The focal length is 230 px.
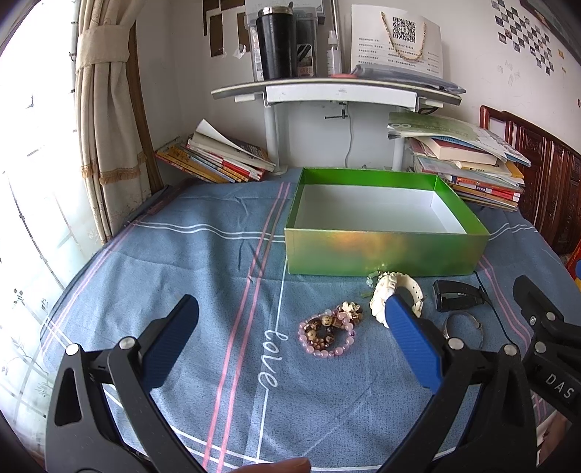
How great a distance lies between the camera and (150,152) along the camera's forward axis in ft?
1.549

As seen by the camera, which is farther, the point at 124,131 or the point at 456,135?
the point at 124,131

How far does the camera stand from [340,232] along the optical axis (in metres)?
0.245

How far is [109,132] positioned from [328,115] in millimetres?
559

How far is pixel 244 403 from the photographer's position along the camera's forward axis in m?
0.163

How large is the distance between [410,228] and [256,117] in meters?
0.508

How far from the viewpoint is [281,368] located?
0.635 ft

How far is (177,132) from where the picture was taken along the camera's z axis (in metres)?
0.599

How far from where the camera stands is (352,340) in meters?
0.203

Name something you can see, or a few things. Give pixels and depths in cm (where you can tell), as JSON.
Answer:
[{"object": "white shelf", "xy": [328, 95], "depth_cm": 29.9}, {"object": "cream carved bangle", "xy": [392, 292]}, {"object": "black watch", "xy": [457, 298], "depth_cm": 21.9}, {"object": "open green box", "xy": [383, 252], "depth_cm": 25.2}, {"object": "silver bangle", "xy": [464, 327]}]

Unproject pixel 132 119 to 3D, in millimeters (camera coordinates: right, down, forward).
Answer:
(-359, -261, 369)

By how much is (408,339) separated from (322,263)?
0.648 ft

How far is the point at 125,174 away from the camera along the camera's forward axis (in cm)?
39.4

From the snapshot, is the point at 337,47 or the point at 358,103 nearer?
the point at 337,47

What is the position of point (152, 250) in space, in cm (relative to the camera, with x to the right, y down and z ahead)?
(-25.0, 2.7, 35.7)

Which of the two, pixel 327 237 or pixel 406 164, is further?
pixel 406 164

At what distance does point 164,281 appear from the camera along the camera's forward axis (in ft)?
0.968

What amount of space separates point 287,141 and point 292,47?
1.074 feet
